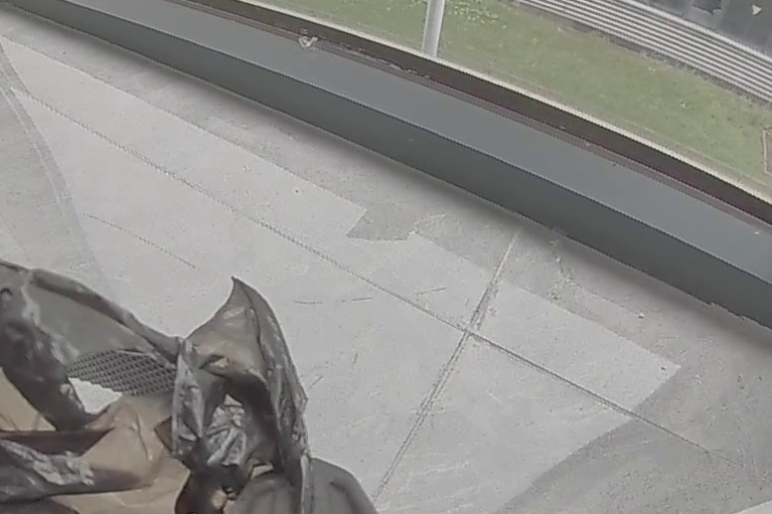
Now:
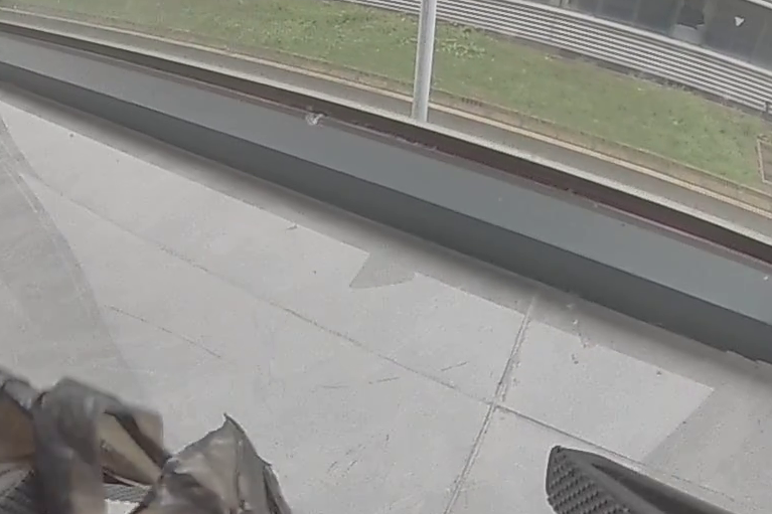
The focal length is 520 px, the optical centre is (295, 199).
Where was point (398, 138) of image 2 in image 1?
[391, 65]
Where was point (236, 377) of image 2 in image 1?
[208, 287]
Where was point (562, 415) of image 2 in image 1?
[537, 350]
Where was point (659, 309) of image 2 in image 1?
[645, 252]
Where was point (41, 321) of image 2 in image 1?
[20, 228]
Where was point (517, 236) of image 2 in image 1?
[504, 166]
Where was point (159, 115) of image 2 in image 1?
[153, 33]
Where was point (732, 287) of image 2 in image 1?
[721, 236]
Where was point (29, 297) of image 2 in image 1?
[10, 205]
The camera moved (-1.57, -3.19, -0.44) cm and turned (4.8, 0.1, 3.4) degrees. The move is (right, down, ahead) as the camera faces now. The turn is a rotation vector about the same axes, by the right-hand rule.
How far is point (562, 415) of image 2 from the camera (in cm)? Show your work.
Same point in image 1: (537, 350)
Lens distortion: too large to triangulate
Estimated depth ≈ 32.5 cm
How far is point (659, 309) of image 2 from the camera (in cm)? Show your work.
Same point in image 1: (645, 252)
Lens distortion: too large to triangulate
Estimated depth ≈ 35.0 cm
